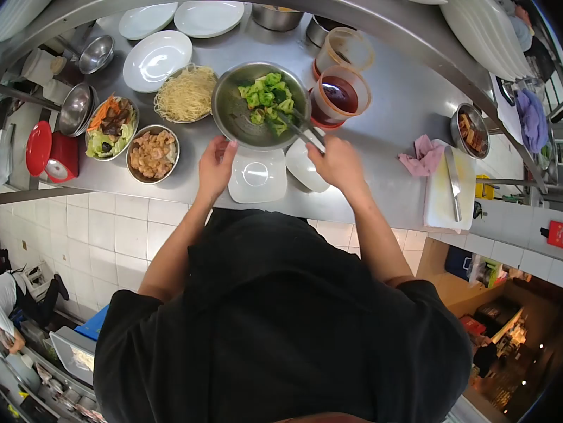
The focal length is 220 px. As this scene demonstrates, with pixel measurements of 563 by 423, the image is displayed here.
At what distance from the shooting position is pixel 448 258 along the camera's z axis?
1.88m

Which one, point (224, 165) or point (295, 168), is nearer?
point (224, 165)

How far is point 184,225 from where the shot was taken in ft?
1.32

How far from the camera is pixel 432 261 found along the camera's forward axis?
6.316ft

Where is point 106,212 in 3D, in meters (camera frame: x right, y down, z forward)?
(-1.333, 0.023, 1.258)

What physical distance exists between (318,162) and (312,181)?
0.536ft

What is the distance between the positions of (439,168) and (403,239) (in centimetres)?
121.2

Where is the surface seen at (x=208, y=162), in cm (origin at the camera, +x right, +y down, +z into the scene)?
(-15.1, -10.2, 42.4)

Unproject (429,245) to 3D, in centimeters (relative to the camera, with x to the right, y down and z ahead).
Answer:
(154.2, 36.6, 184.6)

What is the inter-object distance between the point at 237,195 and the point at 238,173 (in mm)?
56

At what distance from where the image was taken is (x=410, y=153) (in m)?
0.68

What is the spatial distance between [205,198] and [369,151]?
0.53m

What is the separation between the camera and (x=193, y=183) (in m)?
0.55

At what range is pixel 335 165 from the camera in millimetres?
371

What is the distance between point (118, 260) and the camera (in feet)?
4.29

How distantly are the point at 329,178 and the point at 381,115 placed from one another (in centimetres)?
44.5

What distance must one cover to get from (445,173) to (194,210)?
91.9 cm

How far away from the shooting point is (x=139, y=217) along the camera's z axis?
1317 millimetres

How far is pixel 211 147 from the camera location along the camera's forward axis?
1.442ft
